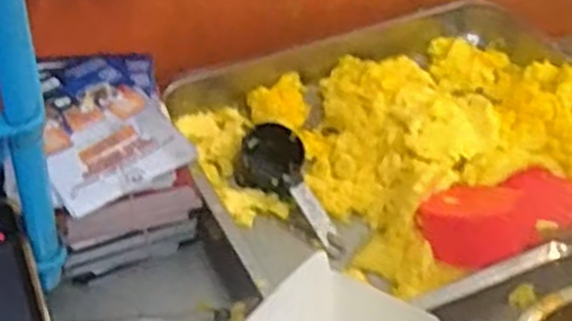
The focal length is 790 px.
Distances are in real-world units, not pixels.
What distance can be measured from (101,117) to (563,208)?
0.36 metres

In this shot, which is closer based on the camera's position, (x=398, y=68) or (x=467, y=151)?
(x=467, y=151)

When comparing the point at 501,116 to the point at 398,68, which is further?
the point at 398,68

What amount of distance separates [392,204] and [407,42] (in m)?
0.23

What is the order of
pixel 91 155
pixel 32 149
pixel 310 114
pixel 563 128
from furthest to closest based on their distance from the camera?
pixel 310 114, pixel 563 128, pixel 91 155, pixel 32 149

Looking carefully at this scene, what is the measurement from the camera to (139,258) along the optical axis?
1.987 feet

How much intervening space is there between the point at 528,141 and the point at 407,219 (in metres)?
0.12

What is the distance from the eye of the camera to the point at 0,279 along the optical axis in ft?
1.70

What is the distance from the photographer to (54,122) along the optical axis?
1.921 feet

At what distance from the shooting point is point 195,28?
2.501 ft

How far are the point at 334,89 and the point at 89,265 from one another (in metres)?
0.28

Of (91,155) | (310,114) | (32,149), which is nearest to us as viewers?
(32,149)

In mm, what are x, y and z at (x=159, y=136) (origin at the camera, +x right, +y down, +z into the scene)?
(-95, -17, 586)

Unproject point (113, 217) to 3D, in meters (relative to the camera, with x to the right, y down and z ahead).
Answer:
(-0.129, 0.043, 0.584)

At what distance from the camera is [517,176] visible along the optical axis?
2.141 feet

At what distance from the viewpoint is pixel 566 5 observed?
0.90m

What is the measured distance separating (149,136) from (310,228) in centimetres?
15.5

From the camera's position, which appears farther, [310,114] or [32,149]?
[310,114]

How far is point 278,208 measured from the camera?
66.4cm

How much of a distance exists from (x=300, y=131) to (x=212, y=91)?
0.298ft

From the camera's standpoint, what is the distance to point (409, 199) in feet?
2.04

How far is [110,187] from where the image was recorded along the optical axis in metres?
0.55

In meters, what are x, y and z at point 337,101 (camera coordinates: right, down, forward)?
(0.045, -0.053, 0.722)
